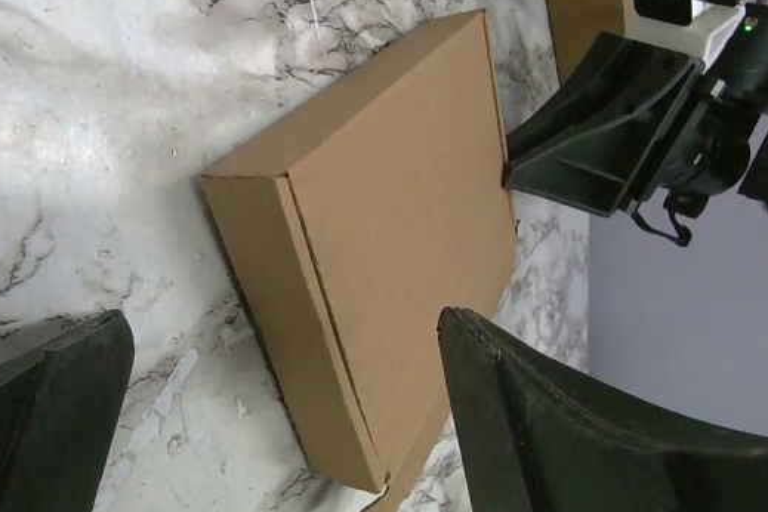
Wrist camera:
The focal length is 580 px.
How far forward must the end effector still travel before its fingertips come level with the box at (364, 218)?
0.056 metres

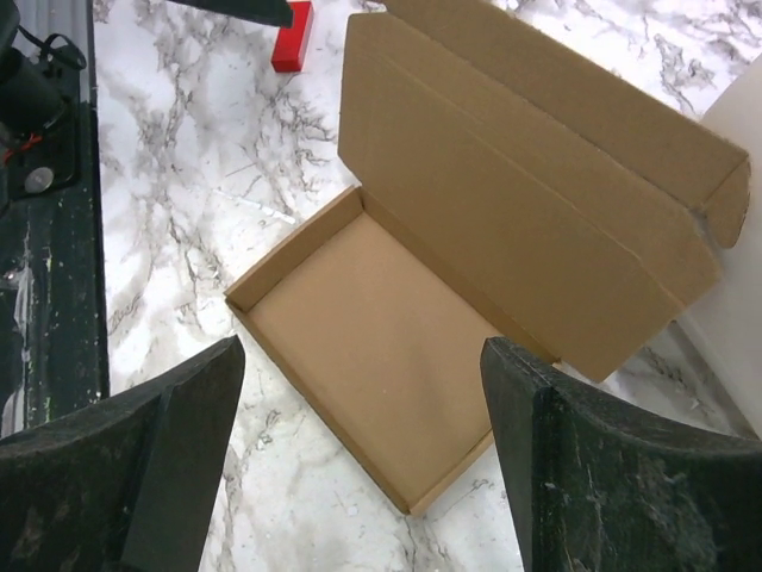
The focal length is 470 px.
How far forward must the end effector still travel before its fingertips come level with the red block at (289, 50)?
0.396 metres

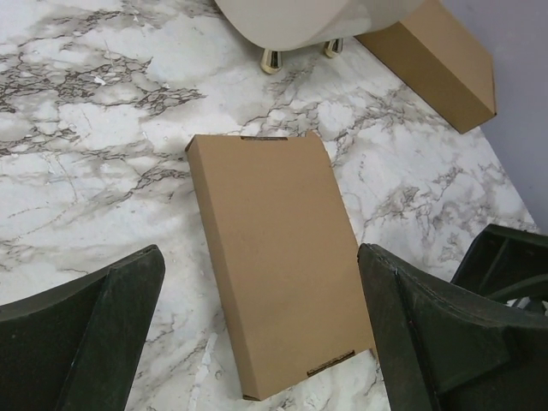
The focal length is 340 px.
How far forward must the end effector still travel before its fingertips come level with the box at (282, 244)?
0.071 metres

